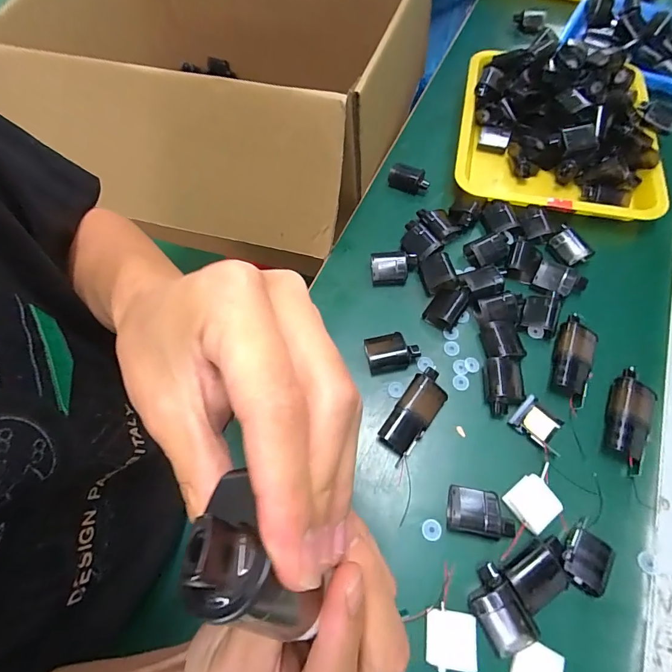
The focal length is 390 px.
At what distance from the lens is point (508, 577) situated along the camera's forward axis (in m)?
0.320

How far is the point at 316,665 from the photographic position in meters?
0.128

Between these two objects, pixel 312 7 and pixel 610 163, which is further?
pixel 312 7

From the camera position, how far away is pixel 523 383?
0.397m

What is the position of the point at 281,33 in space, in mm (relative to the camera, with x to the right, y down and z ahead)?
(-113, -640, 786)

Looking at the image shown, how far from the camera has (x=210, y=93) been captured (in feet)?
1.437

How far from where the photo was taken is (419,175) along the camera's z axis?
20.61 inches

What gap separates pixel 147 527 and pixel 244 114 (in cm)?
43.3

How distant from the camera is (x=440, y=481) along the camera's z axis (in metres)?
0.369

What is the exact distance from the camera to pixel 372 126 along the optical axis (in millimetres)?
797

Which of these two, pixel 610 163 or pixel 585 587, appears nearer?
pixel 585 587

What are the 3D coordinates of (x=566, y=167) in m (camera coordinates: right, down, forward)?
(0.310, -0.228, 0.494)

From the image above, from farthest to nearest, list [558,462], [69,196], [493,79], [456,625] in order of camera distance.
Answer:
[493,79] → [558,462] → [456,625] → [69,196]

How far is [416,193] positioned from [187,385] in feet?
1.590

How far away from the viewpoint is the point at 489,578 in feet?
1.070

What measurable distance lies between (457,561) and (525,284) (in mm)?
308

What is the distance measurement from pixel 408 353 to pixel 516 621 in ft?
0.780

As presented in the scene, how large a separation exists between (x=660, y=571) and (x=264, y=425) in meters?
0.409

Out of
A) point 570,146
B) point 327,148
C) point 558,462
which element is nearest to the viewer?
point 558,462

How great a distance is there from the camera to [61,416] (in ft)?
0.784

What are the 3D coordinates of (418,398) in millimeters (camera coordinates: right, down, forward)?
(83, 61, 384)

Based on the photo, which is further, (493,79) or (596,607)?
(493,79)

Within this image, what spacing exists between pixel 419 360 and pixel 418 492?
13.2cm
